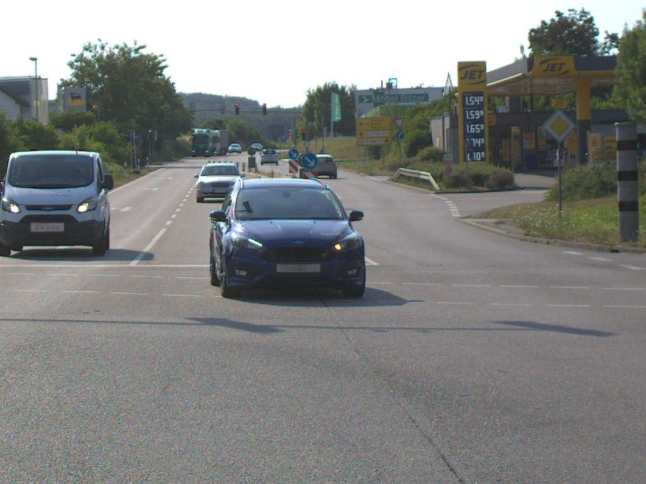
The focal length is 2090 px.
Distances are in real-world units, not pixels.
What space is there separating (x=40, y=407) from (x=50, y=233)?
2402cm

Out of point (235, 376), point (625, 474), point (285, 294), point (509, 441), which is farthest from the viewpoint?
point (285, 294)

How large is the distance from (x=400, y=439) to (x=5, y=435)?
2348 millimetres

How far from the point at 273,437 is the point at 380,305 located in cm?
1215

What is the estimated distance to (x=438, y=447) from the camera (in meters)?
12.0

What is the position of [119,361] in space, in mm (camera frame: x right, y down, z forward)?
(-1686, 982, 17205)

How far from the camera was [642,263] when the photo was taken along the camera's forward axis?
34375 millimetres

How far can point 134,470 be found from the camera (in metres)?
10.9

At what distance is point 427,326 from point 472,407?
7.12 meters

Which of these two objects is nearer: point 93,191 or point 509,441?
point 509,441

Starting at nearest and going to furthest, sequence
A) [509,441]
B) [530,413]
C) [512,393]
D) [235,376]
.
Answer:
[509,441]
[530,413]
[512,393]
[235,376]

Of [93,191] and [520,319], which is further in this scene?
[93,191]

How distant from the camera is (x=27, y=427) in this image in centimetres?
1272

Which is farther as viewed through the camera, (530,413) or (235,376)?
(235,376)

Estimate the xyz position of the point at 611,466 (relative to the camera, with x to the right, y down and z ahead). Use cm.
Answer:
(155, 120, 1133)

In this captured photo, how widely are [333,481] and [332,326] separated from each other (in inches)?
422

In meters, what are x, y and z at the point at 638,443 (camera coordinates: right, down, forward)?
(1.84, 1.17, 12.29)

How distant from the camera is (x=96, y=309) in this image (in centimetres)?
2329

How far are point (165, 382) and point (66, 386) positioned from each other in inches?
31.3

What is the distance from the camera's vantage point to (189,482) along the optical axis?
10.5 meters

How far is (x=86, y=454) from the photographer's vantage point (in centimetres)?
1152

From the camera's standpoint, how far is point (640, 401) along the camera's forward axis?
14.6 metres

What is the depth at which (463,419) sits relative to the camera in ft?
43.8
